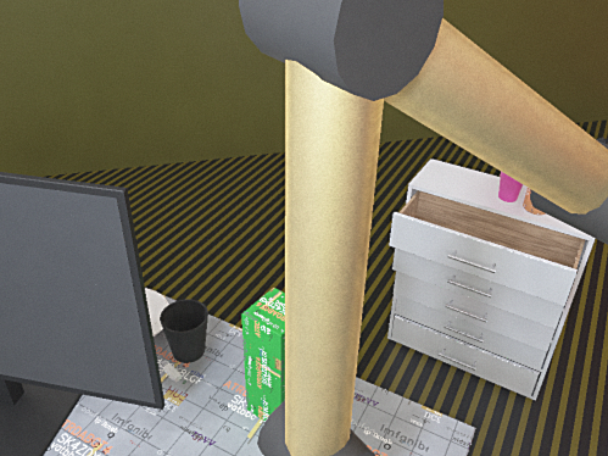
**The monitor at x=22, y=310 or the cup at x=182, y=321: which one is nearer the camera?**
monitor

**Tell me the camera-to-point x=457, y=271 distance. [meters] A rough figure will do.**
1.7

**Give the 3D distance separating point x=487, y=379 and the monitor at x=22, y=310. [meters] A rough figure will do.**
1.6

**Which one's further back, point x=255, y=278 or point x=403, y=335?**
point x=255, y=278

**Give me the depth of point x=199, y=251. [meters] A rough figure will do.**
2.5

